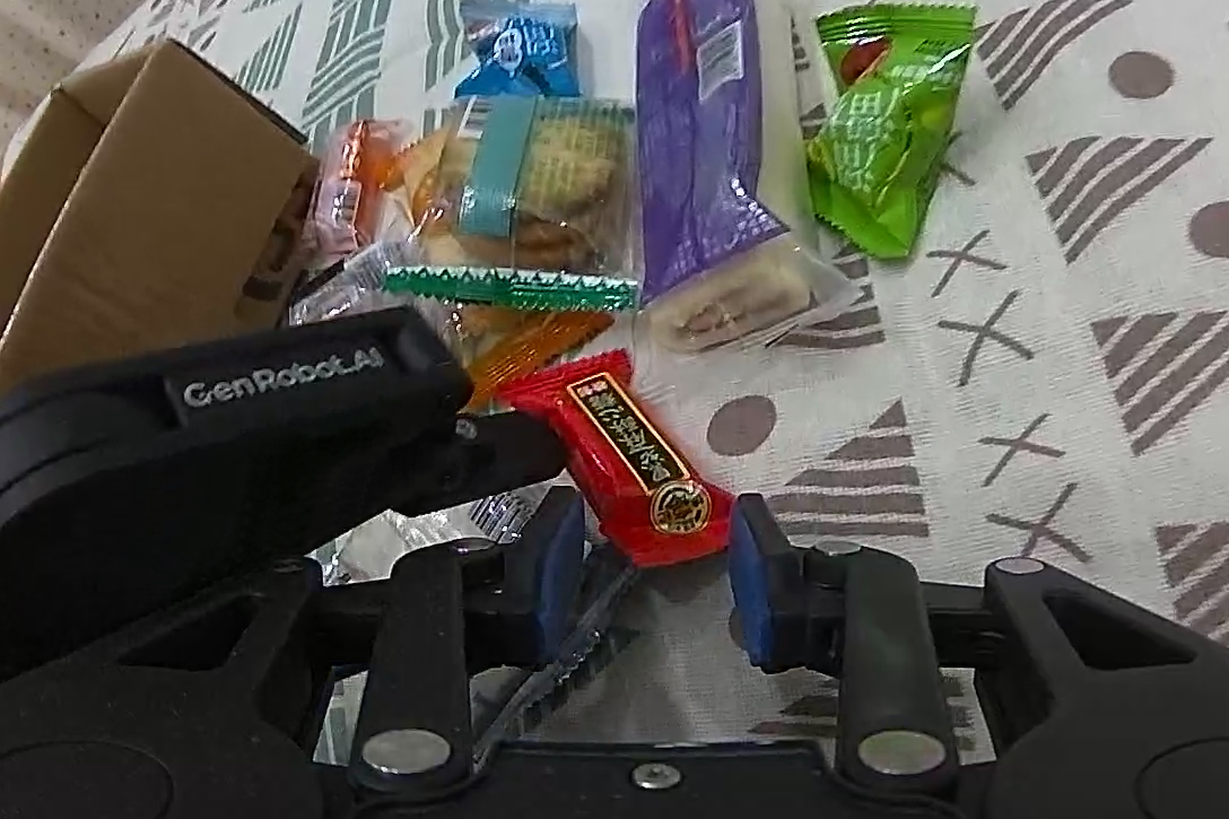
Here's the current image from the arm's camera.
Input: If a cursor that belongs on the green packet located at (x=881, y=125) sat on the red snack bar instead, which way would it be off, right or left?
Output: left
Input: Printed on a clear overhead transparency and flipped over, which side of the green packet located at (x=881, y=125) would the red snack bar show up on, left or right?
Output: right
